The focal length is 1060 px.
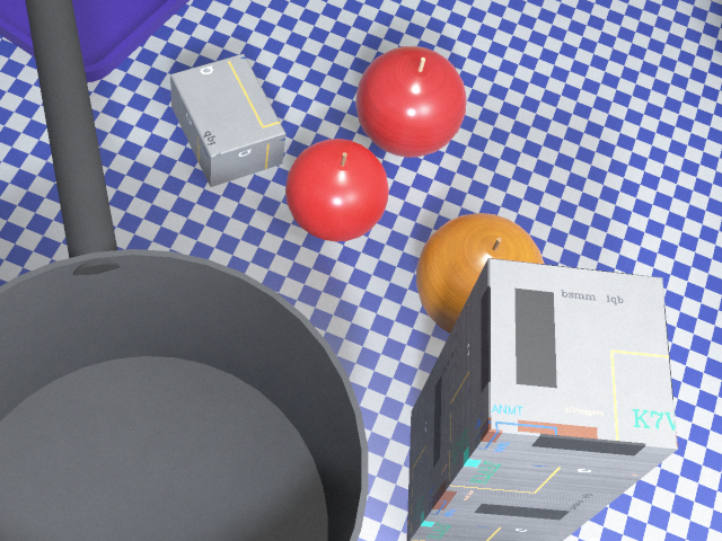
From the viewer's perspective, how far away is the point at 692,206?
0.680 m

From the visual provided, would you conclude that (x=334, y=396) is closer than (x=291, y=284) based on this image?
Yes

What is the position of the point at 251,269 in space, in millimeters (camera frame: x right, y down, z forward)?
(-64, 0, 617)

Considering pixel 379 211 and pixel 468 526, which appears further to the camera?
pixel 379 211

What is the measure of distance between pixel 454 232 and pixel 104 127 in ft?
0.753

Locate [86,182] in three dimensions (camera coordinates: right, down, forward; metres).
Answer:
(-0.127, -0.041, 0.491)

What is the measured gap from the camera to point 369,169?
598mm

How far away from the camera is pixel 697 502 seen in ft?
1.924

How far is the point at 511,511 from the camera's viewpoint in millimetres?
487

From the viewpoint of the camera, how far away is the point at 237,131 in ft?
2.033

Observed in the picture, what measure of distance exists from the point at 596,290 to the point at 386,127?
0.234 metres

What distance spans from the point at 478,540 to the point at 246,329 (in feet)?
0.524

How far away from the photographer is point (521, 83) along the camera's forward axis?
70.9 cm

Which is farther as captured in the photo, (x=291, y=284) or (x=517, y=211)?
(x=517, y=211)

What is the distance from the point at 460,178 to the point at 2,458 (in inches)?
12.39

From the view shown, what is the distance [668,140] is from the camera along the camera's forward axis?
2.307 ft

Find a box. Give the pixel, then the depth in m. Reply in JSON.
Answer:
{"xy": [227, 120], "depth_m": 0.622}

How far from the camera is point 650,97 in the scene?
718mm
